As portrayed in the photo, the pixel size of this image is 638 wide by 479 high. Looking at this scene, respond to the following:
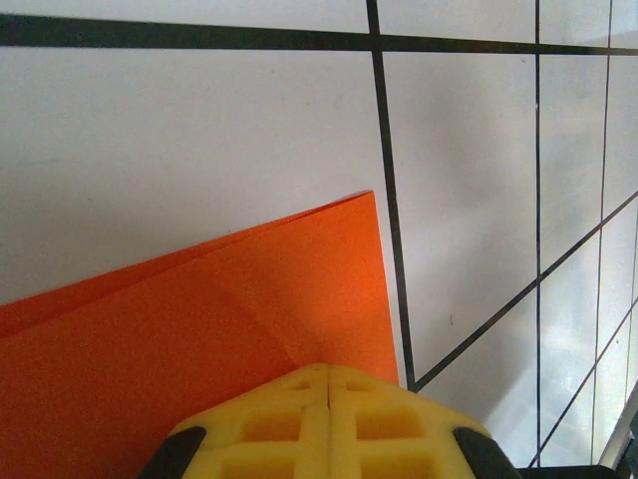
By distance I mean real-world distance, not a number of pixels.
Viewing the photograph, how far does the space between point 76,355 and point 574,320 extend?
0.828 feet

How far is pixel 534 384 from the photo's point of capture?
195 millimetres

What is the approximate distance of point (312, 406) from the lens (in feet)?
0.233

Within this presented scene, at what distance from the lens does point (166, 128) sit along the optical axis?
0.066 m

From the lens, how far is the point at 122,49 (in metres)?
0.060

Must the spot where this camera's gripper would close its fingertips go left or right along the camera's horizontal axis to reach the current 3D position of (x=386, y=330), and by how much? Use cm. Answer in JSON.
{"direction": "right", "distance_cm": 1.8}

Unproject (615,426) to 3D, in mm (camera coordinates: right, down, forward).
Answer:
(276, 171, 362)

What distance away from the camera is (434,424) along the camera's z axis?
0.214ft

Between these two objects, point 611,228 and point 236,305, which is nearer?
point 236,305

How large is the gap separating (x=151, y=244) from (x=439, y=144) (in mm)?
88

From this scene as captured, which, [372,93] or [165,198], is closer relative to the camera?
[165,198]

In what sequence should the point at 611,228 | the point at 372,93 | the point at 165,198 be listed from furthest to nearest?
1. the point at 611,228
2. the point at 372,93
3. the point at 165,198

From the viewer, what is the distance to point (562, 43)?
17.3 centimetres

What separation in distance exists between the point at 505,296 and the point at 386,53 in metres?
0.112

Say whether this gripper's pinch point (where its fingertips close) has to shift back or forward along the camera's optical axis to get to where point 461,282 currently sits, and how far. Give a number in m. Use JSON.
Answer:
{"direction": "forward", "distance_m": 0.042}

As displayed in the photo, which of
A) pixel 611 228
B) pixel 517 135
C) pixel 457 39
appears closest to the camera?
pixel 457 39

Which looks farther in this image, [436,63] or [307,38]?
[436,63]

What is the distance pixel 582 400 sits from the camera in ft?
0.851

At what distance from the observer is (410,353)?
12.0cm

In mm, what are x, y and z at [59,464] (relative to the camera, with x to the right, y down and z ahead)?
(-40, 34, 60)

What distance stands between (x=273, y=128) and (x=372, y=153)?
0.099 feet

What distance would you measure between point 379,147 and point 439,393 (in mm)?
86

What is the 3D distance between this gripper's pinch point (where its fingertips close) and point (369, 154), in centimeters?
5.8

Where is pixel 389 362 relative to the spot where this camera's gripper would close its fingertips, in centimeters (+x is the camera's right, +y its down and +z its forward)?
(1.9, 0.1, 2.0)

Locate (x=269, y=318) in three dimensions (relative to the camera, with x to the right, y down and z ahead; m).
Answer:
(-0.010, 0.016, 0.084)

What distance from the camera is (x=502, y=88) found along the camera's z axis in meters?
0.141

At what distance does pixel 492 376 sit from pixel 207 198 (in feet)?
0.471
